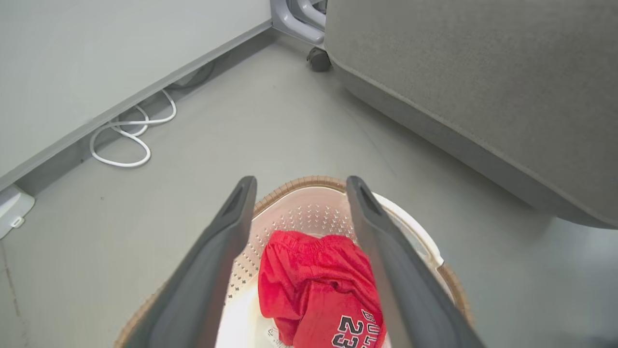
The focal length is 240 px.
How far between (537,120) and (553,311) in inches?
11.12

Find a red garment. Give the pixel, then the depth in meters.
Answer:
(314, 280), 0.264 meters

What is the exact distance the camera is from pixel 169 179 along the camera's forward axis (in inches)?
17.38

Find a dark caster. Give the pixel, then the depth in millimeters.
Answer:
(318, 59), 583 millimeters

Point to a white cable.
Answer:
(126, 145)

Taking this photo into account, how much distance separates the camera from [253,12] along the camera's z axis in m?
0.55

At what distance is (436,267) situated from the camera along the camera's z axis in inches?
8.49

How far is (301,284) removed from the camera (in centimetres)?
26.2

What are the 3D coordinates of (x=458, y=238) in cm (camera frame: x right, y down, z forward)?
(24.4, 11.8, 37.7)

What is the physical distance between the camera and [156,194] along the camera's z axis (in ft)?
1.40

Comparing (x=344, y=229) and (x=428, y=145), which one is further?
(x=428, y=145)

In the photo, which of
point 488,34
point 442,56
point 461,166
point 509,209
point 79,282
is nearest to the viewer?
point 488,34

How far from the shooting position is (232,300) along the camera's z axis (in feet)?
1.05

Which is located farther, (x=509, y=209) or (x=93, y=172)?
(x=93, y=172)

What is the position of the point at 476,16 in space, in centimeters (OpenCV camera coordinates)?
(18.3, -16.5, 24.8)

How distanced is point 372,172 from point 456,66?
0.22 metres

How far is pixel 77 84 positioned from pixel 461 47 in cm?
57.4

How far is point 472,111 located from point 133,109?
2.154ft

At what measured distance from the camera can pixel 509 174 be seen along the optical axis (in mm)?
340

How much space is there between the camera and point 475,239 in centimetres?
37.3
